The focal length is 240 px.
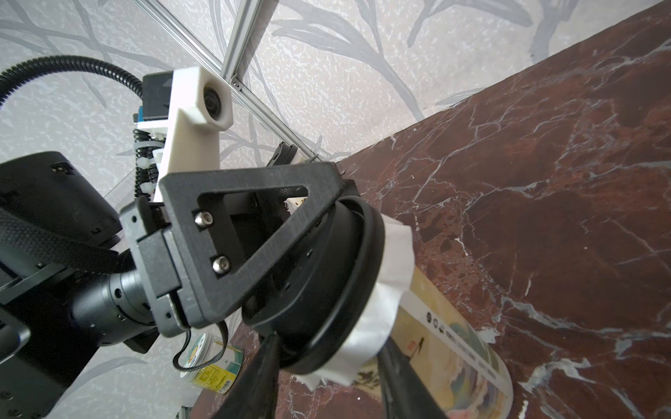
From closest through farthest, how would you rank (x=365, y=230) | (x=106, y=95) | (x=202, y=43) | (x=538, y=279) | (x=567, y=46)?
1. (x=365, y=230)
2. (x=538, y=279)
3. (x=567, y=46)
4. (x=106, y=95)
5. (x=202, y=43)

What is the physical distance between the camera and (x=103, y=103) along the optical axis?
0.558m

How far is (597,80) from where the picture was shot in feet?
0.839

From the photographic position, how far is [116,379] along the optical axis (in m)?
0.522

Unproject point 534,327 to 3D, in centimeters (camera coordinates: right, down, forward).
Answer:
(15.9, 8.3, 18.0)

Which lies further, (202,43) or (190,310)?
(202,43)

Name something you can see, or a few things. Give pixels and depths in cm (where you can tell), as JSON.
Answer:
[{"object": "white paper", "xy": [381, 301], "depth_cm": 8.7}, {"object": "black lid", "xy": [345, 254]}]

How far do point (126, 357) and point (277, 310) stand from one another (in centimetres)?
67.8

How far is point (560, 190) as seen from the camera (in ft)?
0.726

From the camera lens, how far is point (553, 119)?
26.9 cm

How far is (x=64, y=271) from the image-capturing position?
0.499ft

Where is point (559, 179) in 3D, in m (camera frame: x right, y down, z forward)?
(0.224, -0.029, 0.227)

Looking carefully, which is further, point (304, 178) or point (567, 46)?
point (567, 46)

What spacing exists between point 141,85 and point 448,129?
42.3cm

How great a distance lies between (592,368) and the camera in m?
0.149

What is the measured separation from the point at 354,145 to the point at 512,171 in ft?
1.521

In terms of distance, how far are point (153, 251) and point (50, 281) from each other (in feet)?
0.352

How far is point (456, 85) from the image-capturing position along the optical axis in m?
0.439
